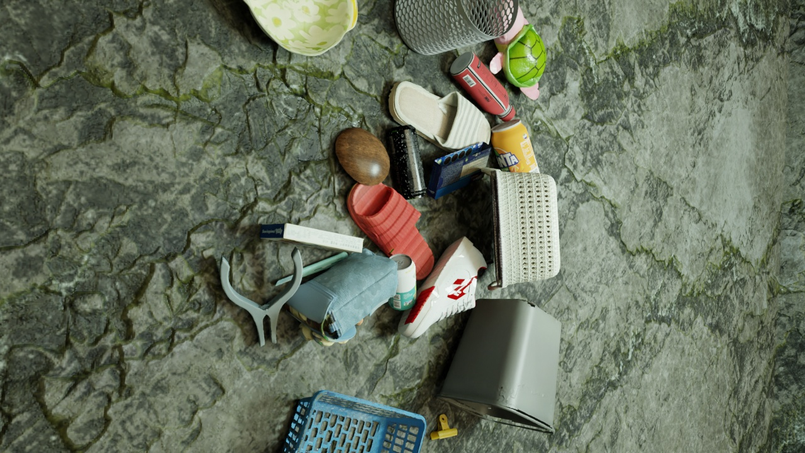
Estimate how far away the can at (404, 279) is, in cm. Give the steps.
Opposite edges: (403, 254), (401, 311)
Actual span parallel to the image plane ≈ 10.5 cm
Span in pixels = √((403 − 401)² + (311 − 254)²) = 57 px
Focal length ≈ 580 px
Depth = focal length × actual span / span in pixels = 580 × 10.5 / 57 = 106.8 cm
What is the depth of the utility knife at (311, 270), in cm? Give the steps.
Opposite edges: (274, 284), (348, 255)
Actual span parallel to the image plane ≈ 13.7 cm
Span in pixels = √((348 − 274)² + (284 − 255)²) = 79 px
Depth = focal length × actual span / span in pixels = 580 × 13.7 / 79 = 100.6 cm
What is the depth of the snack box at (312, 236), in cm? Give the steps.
Opposite edges: (260, 228), (362, 245)
Actual span parallel to the image plane ≈ 17.0 cm
Span in pixels = √((362 − 260)² + (245 − 228)²) = 103 px
Depth = focal length × actual span / span in pixels = 580 × 17.0 / 103 = 95.7 cm
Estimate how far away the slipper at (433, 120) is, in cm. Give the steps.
Opposite edges: (393, 86), (489, 142)
Actual span parallel to the image plane ≈ 22.3 cm
Span in pixels = √((489 − 393)² + (142 − 86)²) = 111 px
Depth = focal length × actual span / span in pixels = 580 × 22.3 / 111 = 116.5 cm
